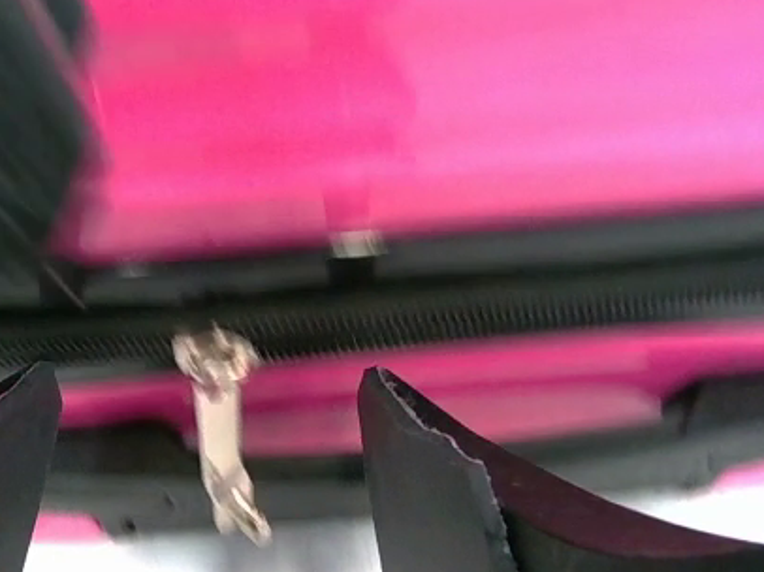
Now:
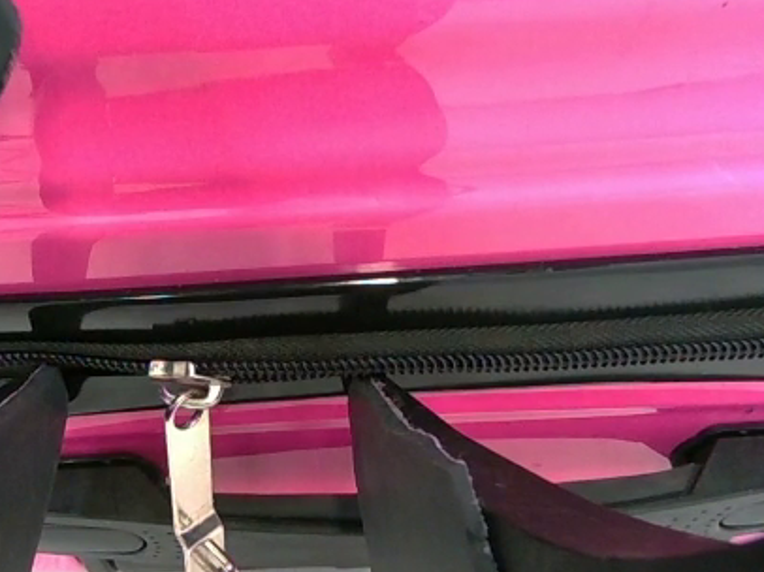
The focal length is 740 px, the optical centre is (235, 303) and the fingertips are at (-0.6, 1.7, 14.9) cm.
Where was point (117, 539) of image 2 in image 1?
[138, 502]
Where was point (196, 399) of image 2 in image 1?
[222, 367]
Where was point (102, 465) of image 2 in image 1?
[122, 432]
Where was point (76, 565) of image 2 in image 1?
[95, 529]
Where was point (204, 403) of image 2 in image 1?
[231, 363]
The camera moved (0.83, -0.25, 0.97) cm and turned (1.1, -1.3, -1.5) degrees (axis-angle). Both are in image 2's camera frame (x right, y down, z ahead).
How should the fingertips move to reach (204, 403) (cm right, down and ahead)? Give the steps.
Same point in image 1: (231, 363)
Lens distortion: small
With the camera's turn undone = (231, 363) rotated by (-1.1, 1.3, 1.5) degrees = (246, 377)
Shift in x = 246 − 204 = 42 px
Pixels from centre = 246 − 235 = 11 px
Depth = (focal length × move right − pixels from centre × move ahead) ÷ shift = (740 × 0.83 − 11 × 0.97) ÷ 42 = (614.2 − 10.67) ÷ 42 = 603.53 ÷ 42 = 14.4 cm
Right of the camera = (x − centre x) × depth ÷ focal length = (204 − 235) × 14.4 ÷ 740 = -0.6 cm
Down from the camera = (y − centre y) × depth ÷ focal length = (403 − 303) × 14.4 ÷ 740 = 1.9 cm
From the fingertips = (right, down, depth) − fingertips = (-0.6, 1.9, 14.4) − (-0.6, 1.7, 14.9) = (0.0, 0.2, -0.5) cm
Between the fingers? yes
